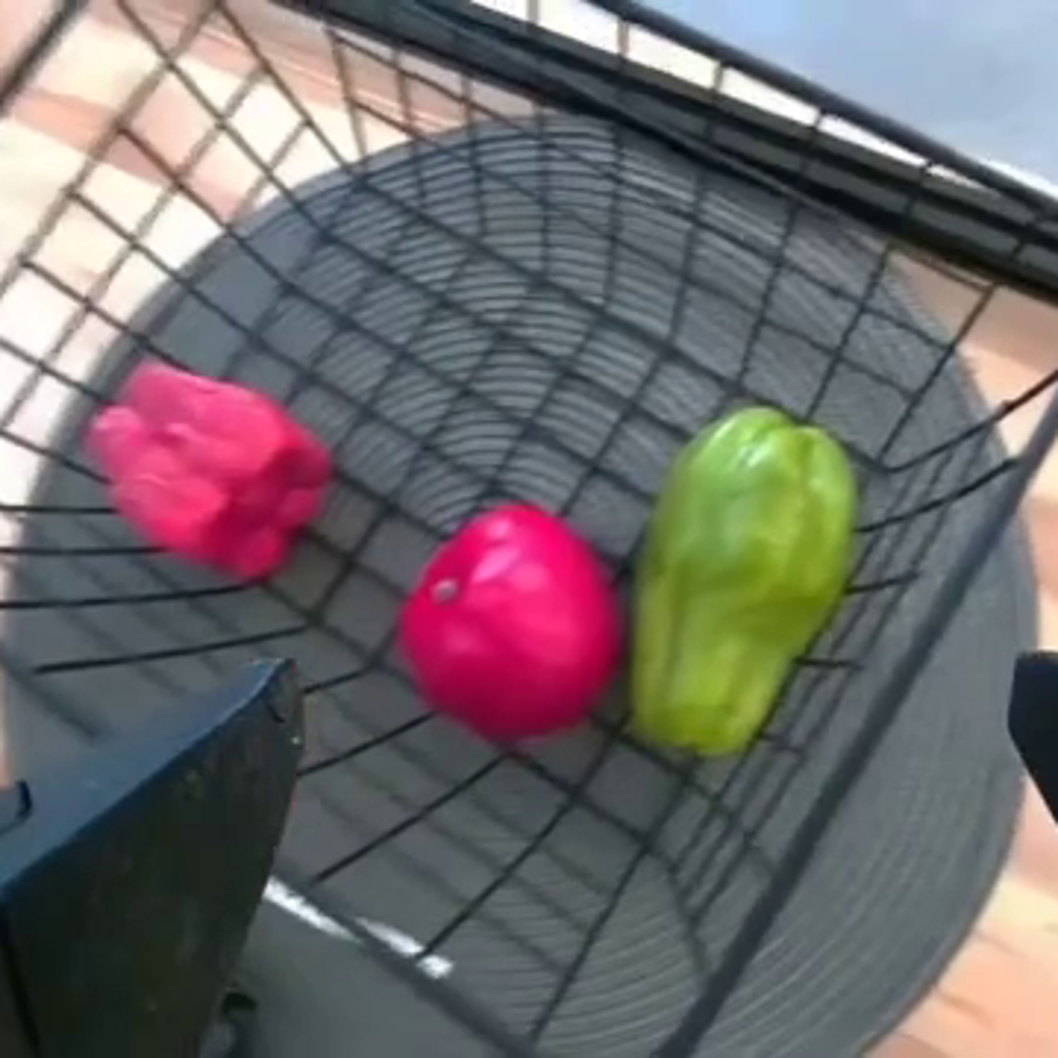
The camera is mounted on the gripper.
If the robot visits the green pepper at (742,574) first and then the red apple, which way does it travel between them, right or left? Left.
Suppose someone pokes the red pepper at (213,471) so it slides right in the picture; does it go away from the centre or toward the centre of the frame? Toward the centre.
If the image were mirrored left-to-right, which side would the red pepper at (213,471) be on relative to the green pepper at (742,574), right or left? Right.
